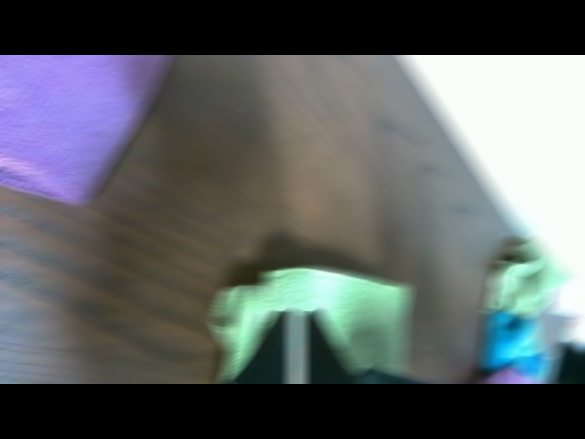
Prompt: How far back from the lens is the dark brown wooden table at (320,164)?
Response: Maybe 249mm.

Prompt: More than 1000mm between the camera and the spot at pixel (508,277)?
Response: nope

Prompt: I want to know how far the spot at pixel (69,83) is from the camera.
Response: Around 117mm.

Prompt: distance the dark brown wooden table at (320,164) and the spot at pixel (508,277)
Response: I'd say 491mm.

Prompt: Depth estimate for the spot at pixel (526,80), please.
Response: Its depth is about 336mm.

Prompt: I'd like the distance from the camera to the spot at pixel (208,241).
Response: About 185mm.

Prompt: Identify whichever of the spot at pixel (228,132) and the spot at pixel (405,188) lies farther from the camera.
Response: Looks like the spot at pixel (405,188).

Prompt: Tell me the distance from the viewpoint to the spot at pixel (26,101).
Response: Maybe 109mm.

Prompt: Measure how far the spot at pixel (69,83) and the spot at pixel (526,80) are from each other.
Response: roughly 431mm

